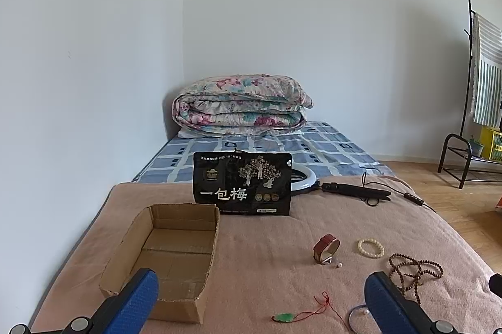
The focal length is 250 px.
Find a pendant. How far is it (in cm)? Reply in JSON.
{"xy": [285, 317], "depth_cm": 35.7}
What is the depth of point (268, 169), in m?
0.591
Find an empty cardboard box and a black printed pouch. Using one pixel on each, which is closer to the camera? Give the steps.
Empty cardboard box: at (172, 257), depth ≈ 46.6 cm
Black printed pouch: at (243, 184), depth ≈ 59.9 cm
Comparison: 46.6 < 59.9
Closer: empty cardboard box
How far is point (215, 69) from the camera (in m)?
1.571
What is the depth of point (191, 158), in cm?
103.1
